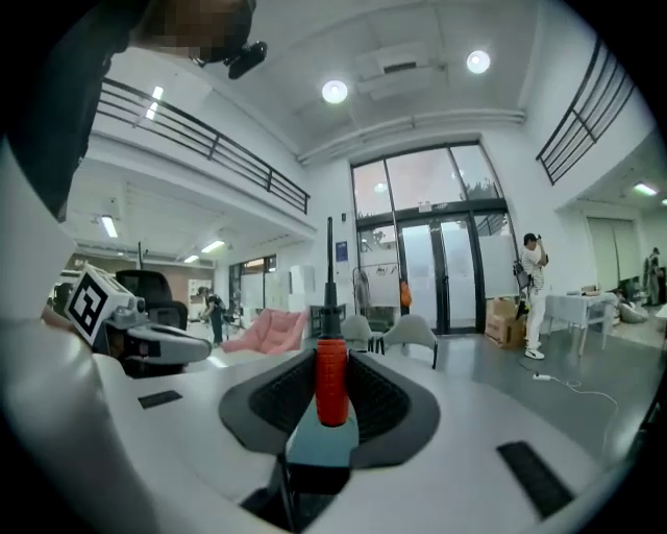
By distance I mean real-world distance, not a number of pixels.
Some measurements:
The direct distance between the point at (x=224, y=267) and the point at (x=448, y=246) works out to 7.3 meters.
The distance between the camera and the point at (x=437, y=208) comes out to 2.9 meters.
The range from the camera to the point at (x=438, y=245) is 2.9 meters.
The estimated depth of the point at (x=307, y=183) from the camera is 4.2 meters.
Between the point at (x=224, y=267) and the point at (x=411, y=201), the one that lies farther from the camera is the point at (x=224, y=267).
